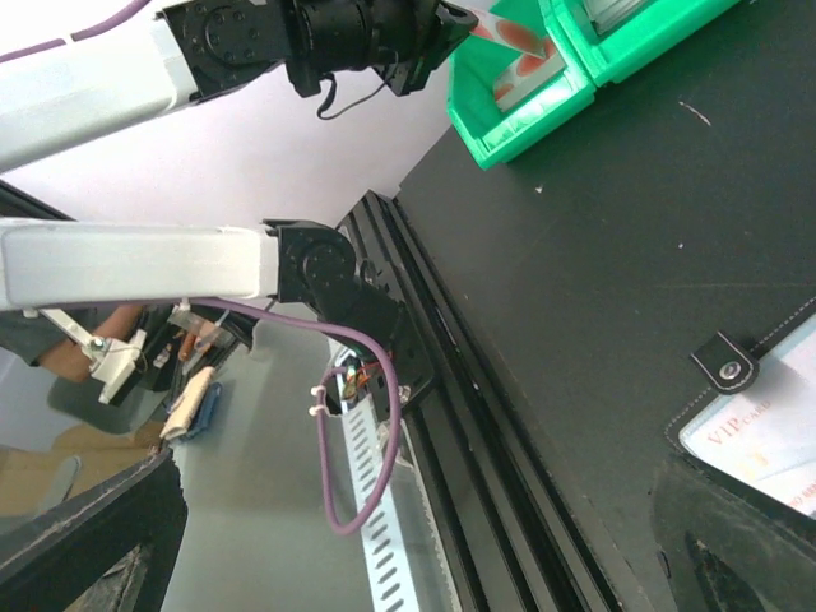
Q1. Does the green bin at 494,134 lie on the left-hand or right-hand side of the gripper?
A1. Right.

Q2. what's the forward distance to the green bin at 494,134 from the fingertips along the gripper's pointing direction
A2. 414 mm.

